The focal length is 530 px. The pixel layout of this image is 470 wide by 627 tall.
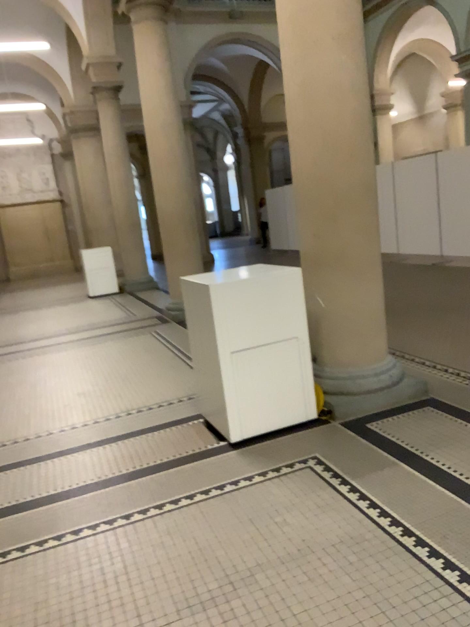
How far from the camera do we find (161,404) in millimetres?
4039

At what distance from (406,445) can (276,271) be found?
1227mm

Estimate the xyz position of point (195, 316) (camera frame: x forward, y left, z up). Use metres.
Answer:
(3.22, 0.24, -0.03)

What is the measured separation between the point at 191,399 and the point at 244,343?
3.68 feet

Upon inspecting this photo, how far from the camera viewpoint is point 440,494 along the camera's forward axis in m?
2.40

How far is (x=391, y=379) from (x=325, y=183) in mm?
1357

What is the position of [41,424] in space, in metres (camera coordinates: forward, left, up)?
(3.94, 1.45, -0.84)

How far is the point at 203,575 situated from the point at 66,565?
621 millimetres

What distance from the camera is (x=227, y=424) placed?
10.4ft

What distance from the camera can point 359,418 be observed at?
333 centimetres

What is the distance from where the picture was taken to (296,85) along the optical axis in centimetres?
320

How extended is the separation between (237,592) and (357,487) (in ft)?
2.77

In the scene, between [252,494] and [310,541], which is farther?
[252,494]

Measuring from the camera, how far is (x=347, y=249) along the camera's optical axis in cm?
333

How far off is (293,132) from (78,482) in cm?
243

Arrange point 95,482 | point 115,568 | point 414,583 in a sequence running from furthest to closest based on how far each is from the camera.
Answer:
point 95,482 → point 115,568 → point 414,583

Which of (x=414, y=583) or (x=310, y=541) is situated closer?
(x=414, y=583)

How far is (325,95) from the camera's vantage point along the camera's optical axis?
3164 millimetres

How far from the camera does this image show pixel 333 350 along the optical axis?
3.50m

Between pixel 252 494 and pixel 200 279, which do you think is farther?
pixel 200 279

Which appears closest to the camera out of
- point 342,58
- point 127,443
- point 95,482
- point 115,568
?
point 115,568

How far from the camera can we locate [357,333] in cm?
344

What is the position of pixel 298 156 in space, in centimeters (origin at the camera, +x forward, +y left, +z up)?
(329, -39, 97)
